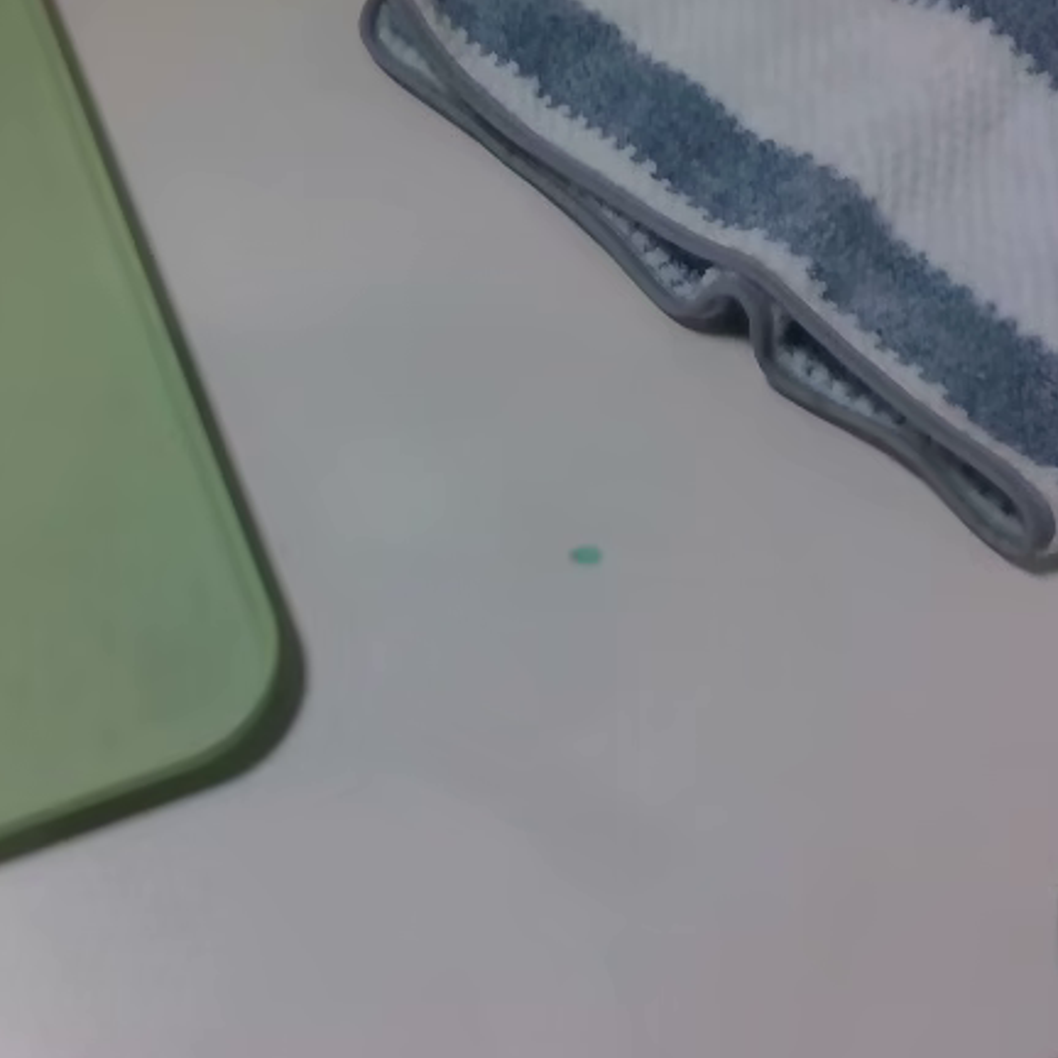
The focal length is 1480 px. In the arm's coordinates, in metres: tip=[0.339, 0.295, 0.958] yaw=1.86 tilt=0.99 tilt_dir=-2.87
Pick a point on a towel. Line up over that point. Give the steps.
Towel: at (821, 180)
Going straight down, the gripper lands: below the image
Error right in the image ~ 0.131 m
Error up in the image ~ 0.286 m
Image right, in the arm's axes = (cos(yaw), sin(yaw)) = (cos(1.86), sin(1.86)) = (-0.285, 0.958)
Image up, in the arm's axes = (-sin(yaw), cos(yaw)) = (-0.958, -0.285)
Move = error right * image right + error up * image up = 0.131 * (-0.285, 0.958) + 0.286 * (-0.958, -0.285) = (-0.311, 0.044) m
New position = tip + move = (0.339, 0.295) + (-0.311, 0.044) = (0.028, 0.339) m
Length of the move = sqrt((-0.311)**2 + 0.044**2) = 0.314 m
Lined up already (within 0.02 m)? 0.314 >= 0.02, so no
